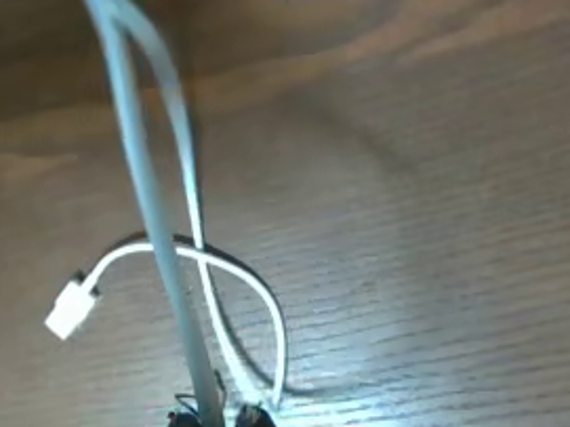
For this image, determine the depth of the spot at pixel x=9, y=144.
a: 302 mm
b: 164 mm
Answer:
a
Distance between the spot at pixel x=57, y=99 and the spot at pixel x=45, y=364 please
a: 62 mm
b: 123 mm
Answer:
b
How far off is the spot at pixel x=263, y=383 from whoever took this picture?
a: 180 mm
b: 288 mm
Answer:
b
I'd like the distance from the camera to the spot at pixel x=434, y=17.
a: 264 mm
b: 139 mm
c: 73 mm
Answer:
a
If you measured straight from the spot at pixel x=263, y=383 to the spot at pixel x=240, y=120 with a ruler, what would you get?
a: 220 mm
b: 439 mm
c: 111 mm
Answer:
c
